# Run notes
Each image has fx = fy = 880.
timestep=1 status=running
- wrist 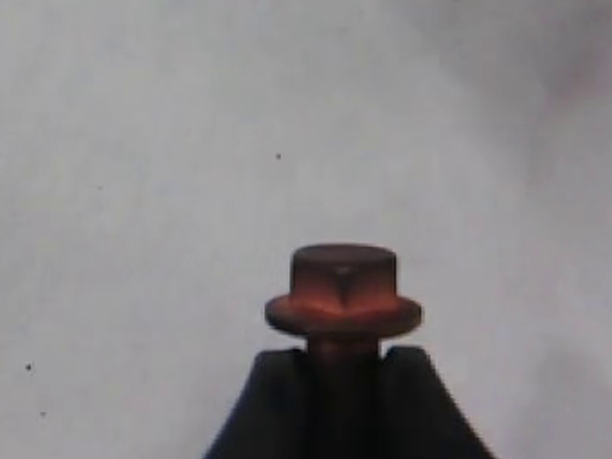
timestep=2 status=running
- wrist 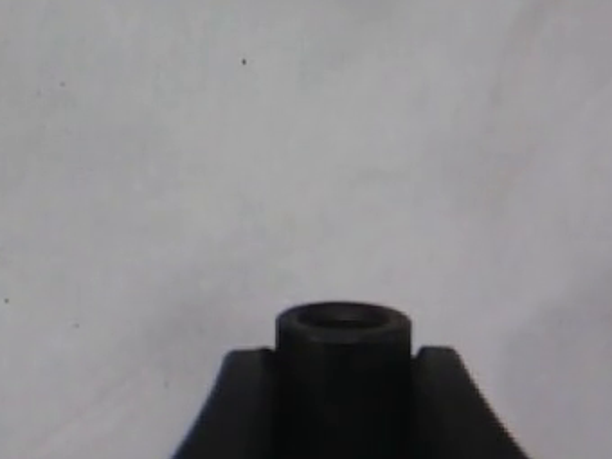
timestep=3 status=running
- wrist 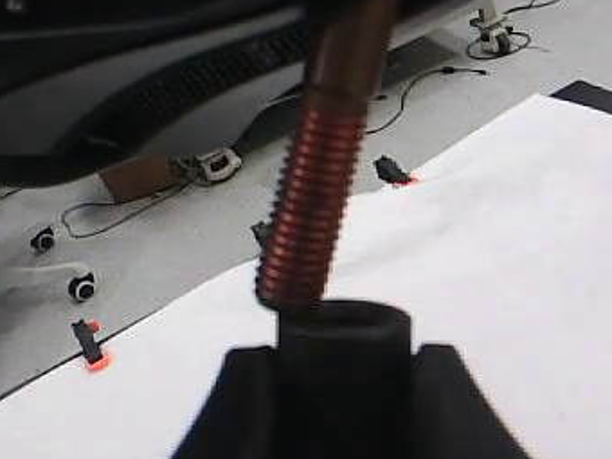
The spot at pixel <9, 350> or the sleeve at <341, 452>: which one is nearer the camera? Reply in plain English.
In the comparison between the spot at pixel <9, 350> and the sleeve at <341, 452>, the closer to the camera is the sleeve at <341, 452>.
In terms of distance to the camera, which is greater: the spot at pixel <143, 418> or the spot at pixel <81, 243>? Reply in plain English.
Of the spot at pixel <143, 418> and the spot at pixel <81, 243>, the one with the larger depth is the spot at pixel <81, 243>.
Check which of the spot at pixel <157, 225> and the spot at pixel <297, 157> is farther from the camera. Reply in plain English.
Comparing how far the spot at pixel <157, 225> and the spot at pixel <297, 157> are from the camera, the farther is the spot at pixel <157, 225>.
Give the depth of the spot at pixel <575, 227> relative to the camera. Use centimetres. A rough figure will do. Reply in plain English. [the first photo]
Looking through the camera, the spot at pixel <575, 227> is about 29 cm away.
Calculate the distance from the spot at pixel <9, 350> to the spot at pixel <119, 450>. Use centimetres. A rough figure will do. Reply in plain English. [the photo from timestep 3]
distance from the spot at pixel <9, 350> to the spot at pixel <119, 450> is roughly 165 cm
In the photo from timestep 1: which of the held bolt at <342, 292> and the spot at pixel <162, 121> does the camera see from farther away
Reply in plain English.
Between the spot at pixel <162, 121> and the held bolt at <342, 292>, the one that lies farther from the camera is the spot at pixel <162, 121>.
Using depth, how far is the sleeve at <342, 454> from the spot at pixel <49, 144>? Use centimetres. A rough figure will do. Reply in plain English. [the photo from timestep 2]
Straight-line distance, the sleeve at <342, 454> to the spot at pixel <49, 144>: 21 cm.
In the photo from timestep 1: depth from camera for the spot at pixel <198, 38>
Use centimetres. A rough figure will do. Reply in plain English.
The camera sees the spot at pixel <198, 38> at a depth of 30 cm.
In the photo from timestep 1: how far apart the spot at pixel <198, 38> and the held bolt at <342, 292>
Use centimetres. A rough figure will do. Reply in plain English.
The segment joining the spot at pixel <198, 38> and the held bolt at <342, 292> has a length of 21 cm.
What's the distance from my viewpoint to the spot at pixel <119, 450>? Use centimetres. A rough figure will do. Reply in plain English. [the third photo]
Along the camera's viewing axis, the spot at pixel <119, 450> is 61 cm out.
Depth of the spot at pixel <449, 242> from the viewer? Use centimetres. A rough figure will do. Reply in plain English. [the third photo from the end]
The spot at pixel <449, 242> lies at roughly 29 cm from the camera.
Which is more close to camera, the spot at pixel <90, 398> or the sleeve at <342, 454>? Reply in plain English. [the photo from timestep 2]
Of the sleeve at <342, 454> and the spot at pixel <90, 398>, the one nearer the lens is the sleeve at <342, 454>.
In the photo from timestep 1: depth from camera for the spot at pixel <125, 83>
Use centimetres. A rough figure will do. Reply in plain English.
From the lens, the spot at pixel <125, 83> is about 30 cm away.
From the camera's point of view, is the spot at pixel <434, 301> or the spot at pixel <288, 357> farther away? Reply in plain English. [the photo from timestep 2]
Of the spot at pixel <288, 357> and the spot at pixel <434, 301>, the one farther from the camera is the spot at pixel <434, 301>.
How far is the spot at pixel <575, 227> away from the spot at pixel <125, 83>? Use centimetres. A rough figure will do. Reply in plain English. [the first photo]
As the crow flies, the spot at pixel <575, 227> to the spot at pixel <125, 83> is 16 cm.
